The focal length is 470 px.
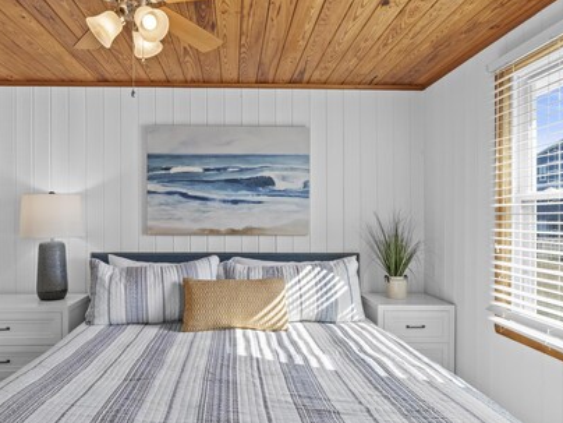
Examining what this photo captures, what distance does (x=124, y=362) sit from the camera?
77.4 inches

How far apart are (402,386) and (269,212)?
1.84 meters

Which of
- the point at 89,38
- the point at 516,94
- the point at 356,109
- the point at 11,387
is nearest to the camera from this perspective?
the point at 11,387

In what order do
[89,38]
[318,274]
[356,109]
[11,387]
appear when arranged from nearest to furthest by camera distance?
[11,387]
[89,38]
[318,274]
[356,109]

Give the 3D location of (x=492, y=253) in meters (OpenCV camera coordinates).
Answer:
(1.15, 0.23, 2.67)

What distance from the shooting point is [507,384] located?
98.8 inches

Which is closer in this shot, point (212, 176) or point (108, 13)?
point (108, 13)

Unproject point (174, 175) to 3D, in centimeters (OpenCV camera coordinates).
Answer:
(-78, -26, 333)

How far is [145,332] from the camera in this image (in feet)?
8.20

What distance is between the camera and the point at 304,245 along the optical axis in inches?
136

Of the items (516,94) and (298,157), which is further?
(298,157)

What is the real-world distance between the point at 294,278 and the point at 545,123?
1.53m

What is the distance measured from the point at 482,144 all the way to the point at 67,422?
2.53 m

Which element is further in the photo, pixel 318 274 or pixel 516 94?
pixel 318 274

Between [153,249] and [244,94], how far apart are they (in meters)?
1.32

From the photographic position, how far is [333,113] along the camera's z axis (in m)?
3.51

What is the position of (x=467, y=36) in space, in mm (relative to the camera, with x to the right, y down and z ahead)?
(1007, -952, 2698)

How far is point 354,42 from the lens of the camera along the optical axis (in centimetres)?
270

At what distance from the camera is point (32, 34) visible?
7.91ft

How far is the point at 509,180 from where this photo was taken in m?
2.54

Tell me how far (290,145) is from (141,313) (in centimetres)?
159

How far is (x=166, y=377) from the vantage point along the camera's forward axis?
5.86 feet

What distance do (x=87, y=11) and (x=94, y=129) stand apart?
126 centimetres
